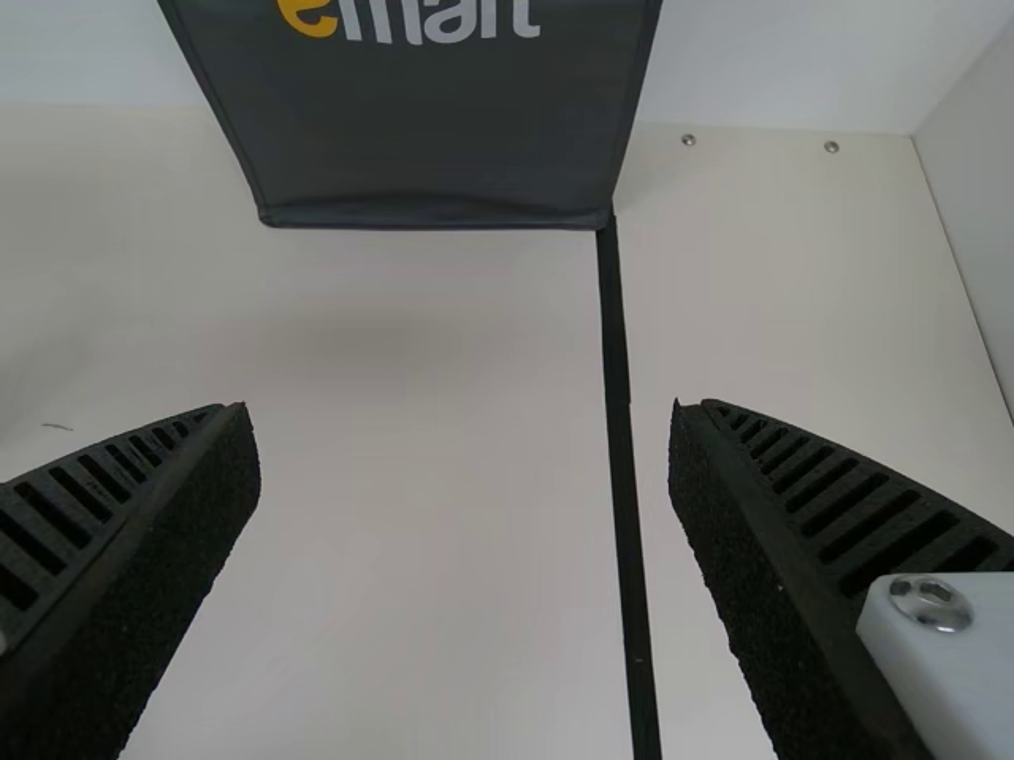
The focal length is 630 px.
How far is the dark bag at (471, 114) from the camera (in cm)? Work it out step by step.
True size: about 29.0 cm
Endpoints: (216, 114), (632, 114)
Apparent size = 632 - 216 = 416 px
Distance = focal length * true size / apparent size = 630 * 29.0 / 416 = 43.9 cm
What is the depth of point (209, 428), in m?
0.10
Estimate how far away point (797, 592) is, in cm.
7.0
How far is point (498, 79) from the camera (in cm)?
39.2
